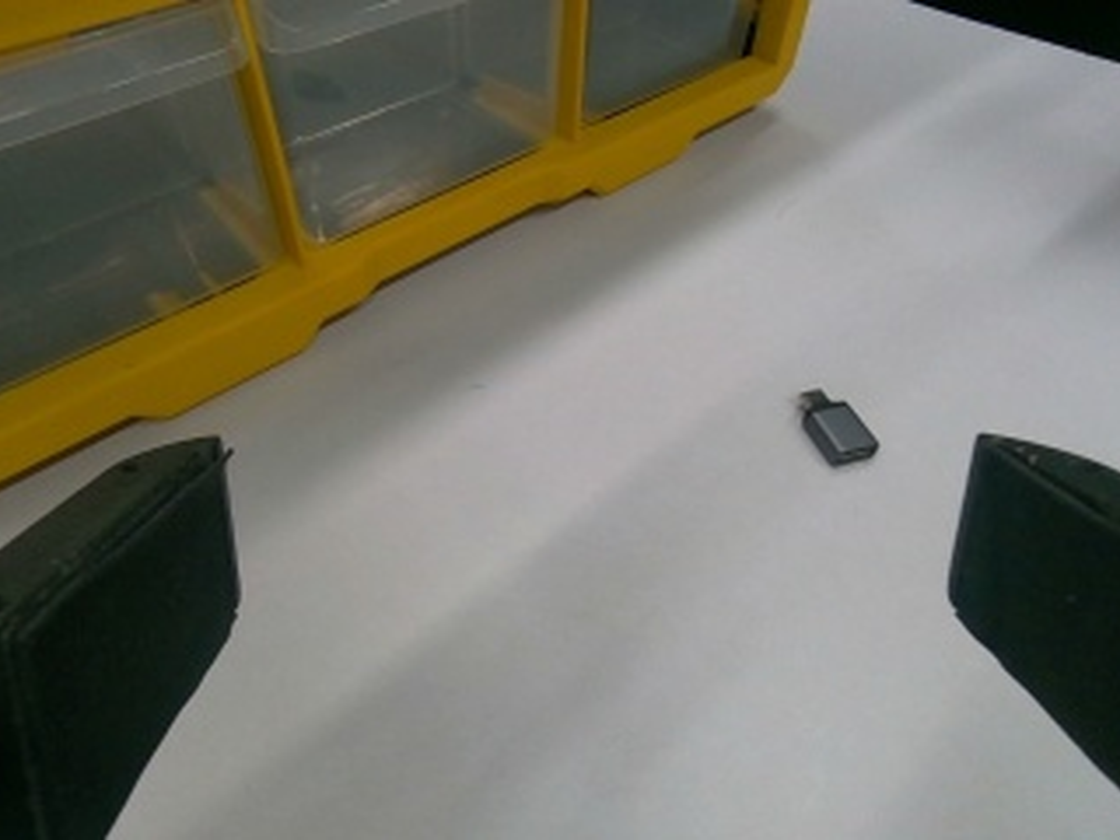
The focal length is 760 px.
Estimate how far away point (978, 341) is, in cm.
25.6
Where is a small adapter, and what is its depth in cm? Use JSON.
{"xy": [834, 428], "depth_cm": 22.2}
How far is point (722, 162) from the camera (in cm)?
33.3
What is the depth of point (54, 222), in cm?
19.1
